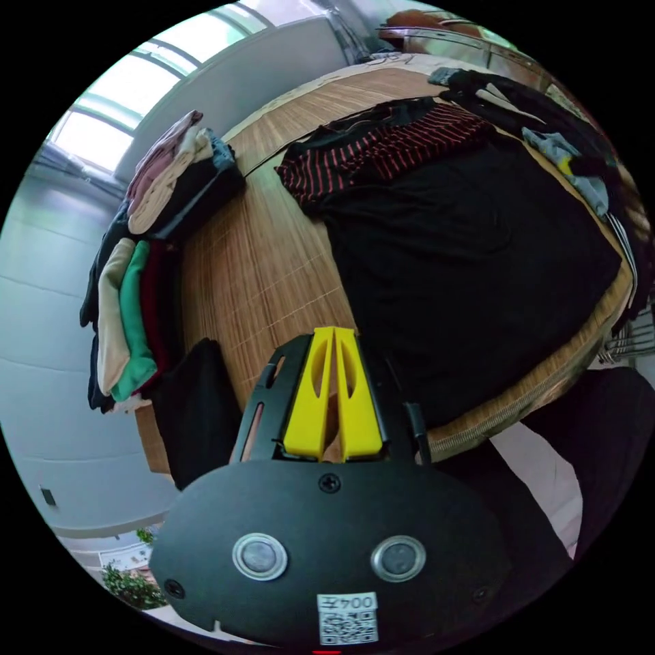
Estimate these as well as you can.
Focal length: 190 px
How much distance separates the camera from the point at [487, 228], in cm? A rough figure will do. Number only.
19
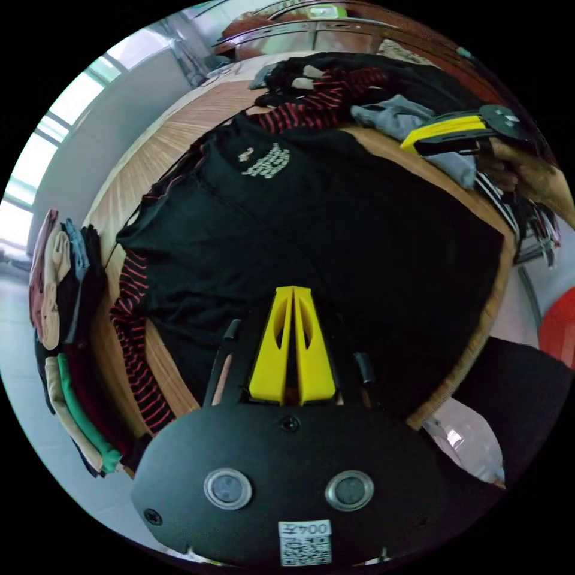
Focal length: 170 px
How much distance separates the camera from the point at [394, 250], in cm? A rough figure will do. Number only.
19
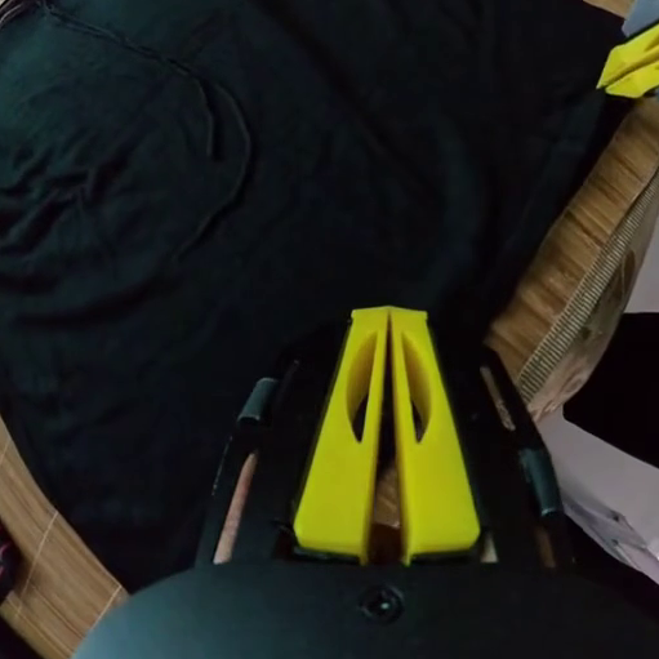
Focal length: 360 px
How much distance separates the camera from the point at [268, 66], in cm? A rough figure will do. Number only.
18
